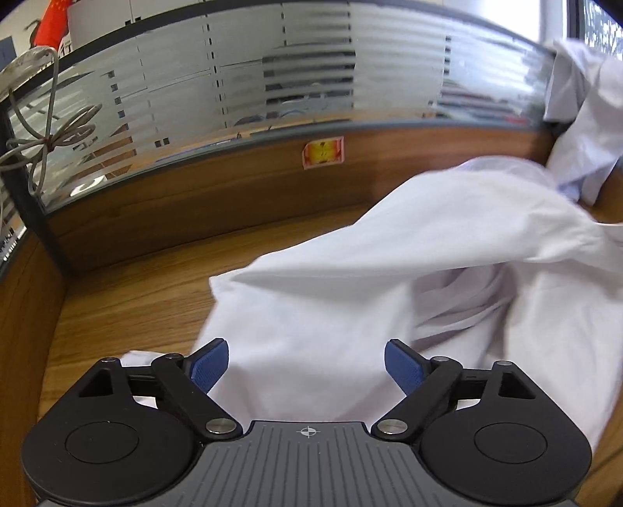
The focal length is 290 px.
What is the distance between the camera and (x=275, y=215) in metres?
0.462

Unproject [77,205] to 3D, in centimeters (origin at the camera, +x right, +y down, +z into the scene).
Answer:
(-36.6, -9.9, 33.9)

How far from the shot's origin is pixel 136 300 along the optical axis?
367 mm

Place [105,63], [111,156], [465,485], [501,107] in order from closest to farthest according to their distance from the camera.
[465,485], [105,63], [111,156], [501,107]

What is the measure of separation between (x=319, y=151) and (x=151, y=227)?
28.5 cm

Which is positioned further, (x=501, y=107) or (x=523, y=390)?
(x=501, y=107)

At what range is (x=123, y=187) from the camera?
0.352 metres

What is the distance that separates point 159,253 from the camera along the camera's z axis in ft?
1.427

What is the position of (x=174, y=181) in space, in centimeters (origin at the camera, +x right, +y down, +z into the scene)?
(-19.7, -12.5, 37.3)

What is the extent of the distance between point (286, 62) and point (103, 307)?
0.434 meters

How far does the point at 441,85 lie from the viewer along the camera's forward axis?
1.212 feet

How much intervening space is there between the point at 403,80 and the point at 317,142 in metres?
0.168

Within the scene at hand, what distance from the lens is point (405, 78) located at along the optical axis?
35.4 cm

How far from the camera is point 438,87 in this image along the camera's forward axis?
37.2 centimetres

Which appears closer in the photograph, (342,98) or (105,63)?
(105,63)

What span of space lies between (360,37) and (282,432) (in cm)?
43.0

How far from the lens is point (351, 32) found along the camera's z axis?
0.957 ft

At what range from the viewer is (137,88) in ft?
0.883

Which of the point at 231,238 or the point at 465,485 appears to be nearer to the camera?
the point at 465,485

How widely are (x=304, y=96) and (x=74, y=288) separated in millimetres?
489

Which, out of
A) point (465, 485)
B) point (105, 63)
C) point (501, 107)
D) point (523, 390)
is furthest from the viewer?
point (501, 107)

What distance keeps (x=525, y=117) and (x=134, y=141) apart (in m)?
0.727

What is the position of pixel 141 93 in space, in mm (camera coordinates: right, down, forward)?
(-217, -224, 276)
